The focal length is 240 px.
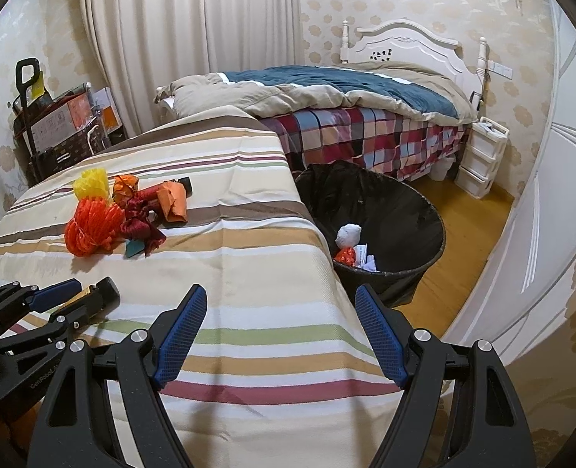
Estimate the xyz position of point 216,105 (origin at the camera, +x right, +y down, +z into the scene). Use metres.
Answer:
(-0.177, -0.322, 0.512)

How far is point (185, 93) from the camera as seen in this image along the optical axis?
27.90 inches

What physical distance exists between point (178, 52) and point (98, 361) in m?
2.212

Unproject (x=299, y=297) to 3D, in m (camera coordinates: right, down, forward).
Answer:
(0.008, 0.046, 0.168)

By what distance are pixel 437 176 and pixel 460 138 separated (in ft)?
1.158

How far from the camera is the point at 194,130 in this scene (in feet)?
1.375

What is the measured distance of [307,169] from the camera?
1.402 ft

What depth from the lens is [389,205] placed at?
439mm

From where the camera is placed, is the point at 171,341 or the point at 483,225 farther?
the point at 483,225

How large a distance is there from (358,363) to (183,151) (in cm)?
40.7

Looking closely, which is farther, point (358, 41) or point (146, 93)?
point (358, 41)

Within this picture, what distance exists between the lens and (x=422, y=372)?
53mm

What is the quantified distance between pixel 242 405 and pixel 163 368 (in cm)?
7.6

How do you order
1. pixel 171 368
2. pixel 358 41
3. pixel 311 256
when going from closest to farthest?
pixel 171 368 → pixel 311 256 → pixel 358 41

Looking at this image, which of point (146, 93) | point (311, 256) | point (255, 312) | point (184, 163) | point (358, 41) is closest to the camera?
point (255, 312)

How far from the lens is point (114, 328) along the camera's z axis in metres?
0.140

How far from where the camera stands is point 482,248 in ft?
3.313

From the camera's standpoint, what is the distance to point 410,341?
2.70 inches

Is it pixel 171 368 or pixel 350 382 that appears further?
pixel 350 382

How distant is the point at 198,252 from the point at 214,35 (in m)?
2.187

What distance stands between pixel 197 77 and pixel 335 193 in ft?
3.496

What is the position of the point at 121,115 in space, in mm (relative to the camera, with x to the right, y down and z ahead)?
(-1349, -956, 1388)

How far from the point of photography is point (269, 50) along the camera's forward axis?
6.046 feet
